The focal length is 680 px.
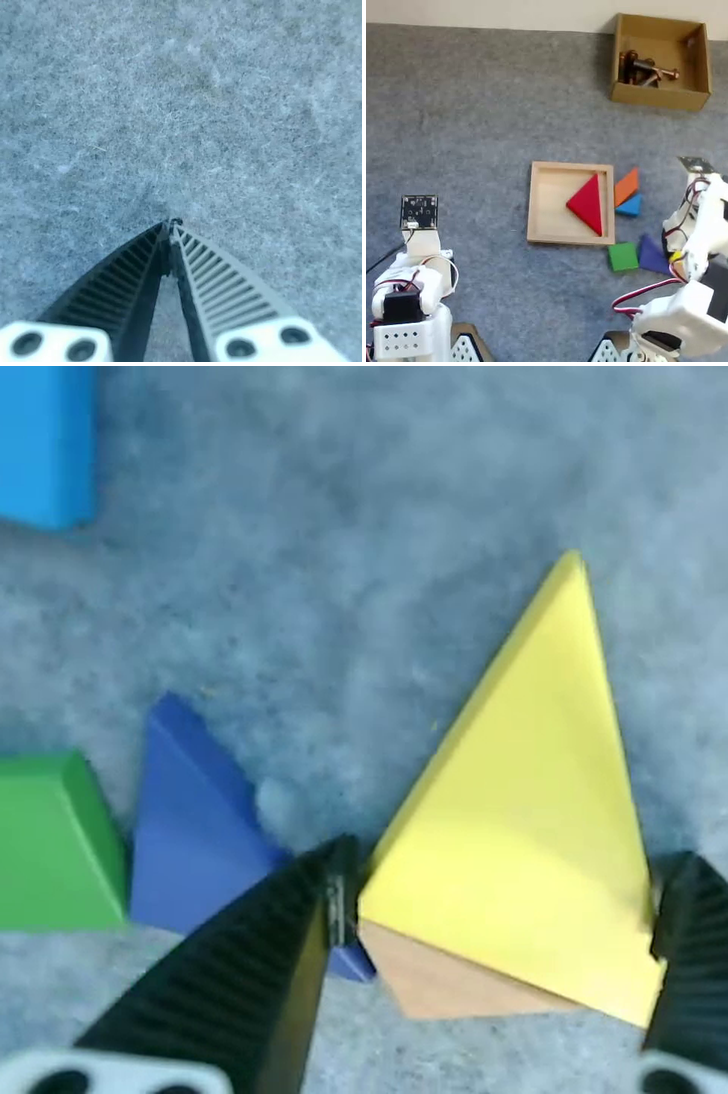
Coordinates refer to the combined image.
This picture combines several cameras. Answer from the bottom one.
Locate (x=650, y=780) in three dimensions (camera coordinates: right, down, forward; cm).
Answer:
(4.4, 0.8, 10.4)

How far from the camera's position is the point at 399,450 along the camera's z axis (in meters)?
0.086

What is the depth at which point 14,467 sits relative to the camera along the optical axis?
0.086m

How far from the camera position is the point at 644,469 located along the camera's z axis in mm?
81

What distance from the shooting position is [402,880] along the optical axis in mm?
112

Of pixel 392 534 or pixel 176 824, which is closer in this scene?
pixel 392 534

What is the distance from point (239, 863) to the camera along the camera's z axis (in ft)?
0.383

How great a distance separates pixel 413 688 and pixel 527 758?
0.020 m

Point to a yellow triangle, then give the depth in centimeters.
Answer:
[525, 820], 10.4 centimeters

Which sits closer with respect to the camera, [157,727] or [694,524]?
[694,524]

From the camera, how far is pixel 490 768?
0.331 feet

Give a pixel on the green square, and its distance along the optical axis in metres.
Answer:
(8, 835), 0.122 metres

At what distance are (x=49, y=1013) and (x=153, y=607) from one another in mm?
110

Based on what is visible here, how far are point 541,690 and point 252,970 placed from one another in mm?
54

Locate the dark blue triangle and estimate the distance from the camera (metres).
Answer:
(198, 820), 0.114 metres

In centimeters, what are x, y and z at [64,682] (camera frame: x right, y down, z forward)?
(-4.8, -0.8, 11.4)

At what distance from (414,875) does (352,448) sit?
6.5 cm

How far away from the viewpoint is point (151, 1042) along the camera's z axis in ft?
0.257

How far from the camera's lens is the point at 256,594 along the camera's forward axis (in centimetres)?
10.0
